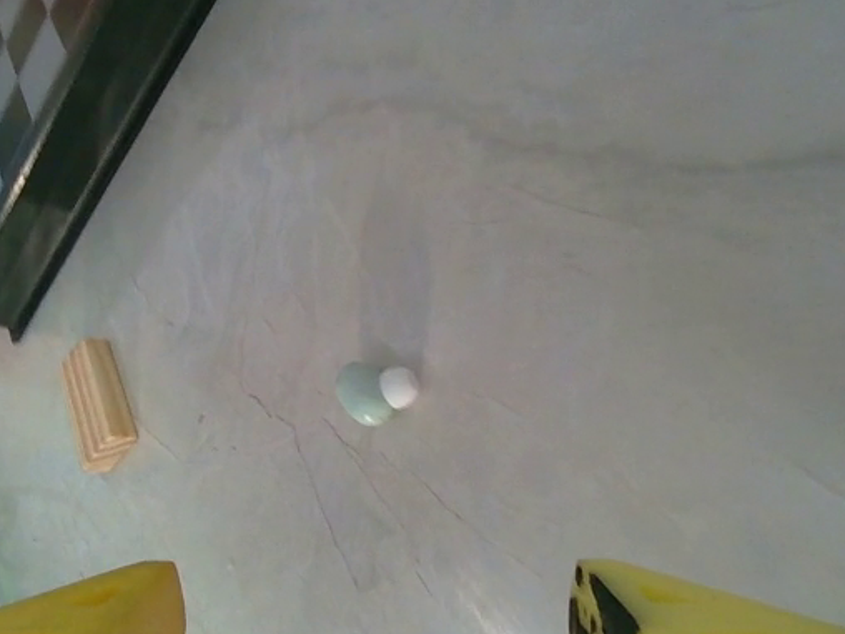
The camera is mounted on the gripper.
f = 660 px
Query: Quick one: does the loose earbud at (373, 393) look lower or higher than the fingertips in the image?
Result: higher
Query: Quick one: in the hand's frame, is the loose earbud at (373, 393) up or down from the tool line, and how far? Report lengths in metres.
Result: 0.027 down
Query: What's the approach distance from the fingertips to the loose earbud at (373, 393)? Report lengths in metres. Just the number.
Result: 0.104
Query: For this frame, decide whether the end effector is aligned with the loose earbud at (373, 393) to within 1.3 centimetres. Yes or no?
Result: no
